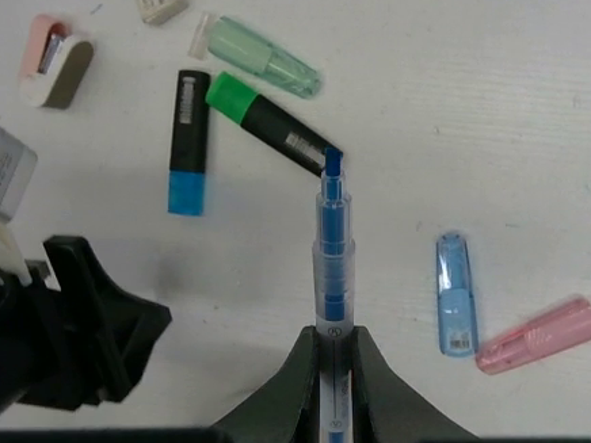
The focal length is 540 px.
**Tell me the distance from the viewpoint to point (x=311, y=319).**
Around 40.1 centimeters.

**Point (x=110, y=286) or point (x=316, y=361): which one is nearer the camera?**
Point (x=316, y=361).

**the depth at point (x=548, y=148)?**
Roughly 33.9 centimeters from the viewpoint.

